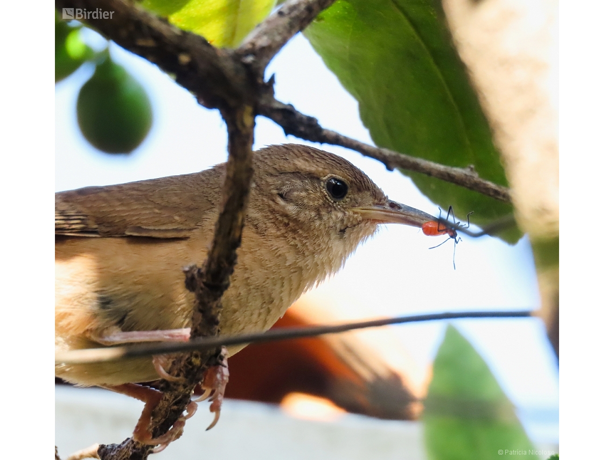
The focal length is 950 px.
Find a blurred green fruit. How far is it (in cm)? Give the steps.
Pixel: (113, 109)
Endpoints: (105, 59), (122, 152)
Apparent size = √((122 - 105)² + (152 - 59)²) = 95 px
True size ≈ 1.9 cm
Depth = focal length × true size / apparent size = 950 × 1.9 / 95 = 19.0 cm
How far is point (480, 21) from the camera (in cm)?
19.8
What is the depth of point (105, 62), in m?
0.189
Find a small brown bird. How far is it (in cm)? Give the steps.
Pixel: (178, 233)
Endpoints: (55, 303), (420, 211)
Apparent size = √((420 - 55)² + (303 - 211)²) = 376 px
True size ≈ 7.1 cm
Depth = focal length × true size / apparent size = 950 × 7.1 / 376 = 17.9 cm
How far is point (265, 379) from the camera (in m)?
0.200
